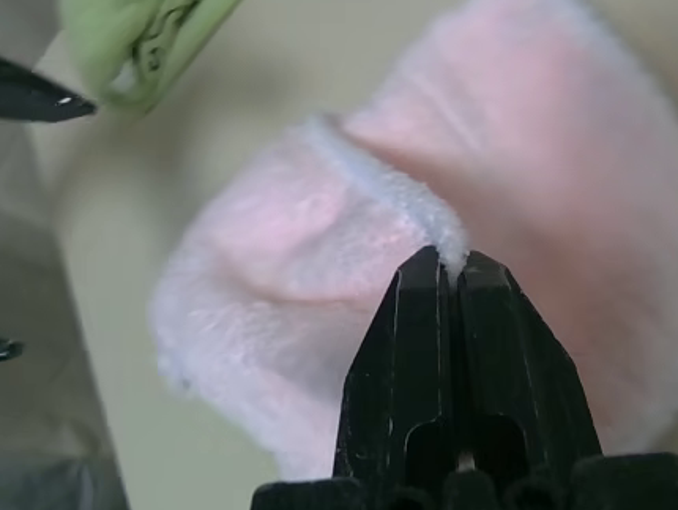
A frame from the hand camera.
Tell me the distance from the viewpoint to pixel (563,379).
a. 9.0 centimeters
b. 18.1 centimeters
a

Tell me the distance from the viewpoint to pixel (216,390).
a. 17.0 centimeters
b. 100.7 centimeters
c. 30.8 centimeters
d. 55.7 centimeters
a

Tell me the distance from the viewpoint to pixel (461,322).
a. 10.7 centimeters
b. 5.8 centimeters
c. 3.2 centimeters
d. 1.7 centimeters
a

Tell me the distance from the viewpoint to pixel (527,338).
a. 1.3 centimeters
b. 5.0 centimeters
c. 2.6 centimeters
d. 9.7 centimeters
d

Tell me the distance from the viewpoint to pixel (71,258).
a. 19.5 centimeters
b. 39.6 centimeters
b

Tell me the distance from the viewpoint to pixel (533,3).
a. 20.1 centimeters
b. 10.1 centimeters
a

